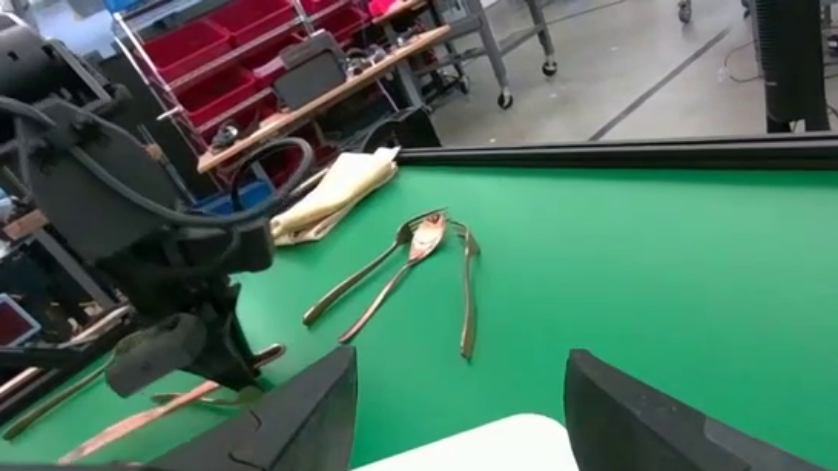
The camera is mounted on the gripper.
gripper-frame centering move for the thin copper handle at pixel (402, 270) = left by 2.1cm, down by 9.7cm
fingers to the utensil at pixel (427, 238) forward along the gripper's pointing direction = 35.8cm
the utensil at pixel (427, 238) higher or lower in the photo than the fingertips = higher
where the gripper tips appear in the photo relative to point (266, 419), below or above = above
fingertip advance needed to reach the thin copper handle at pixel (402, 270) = 33.3cm
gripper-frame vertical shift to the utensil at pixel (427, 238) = down by 7.4cm
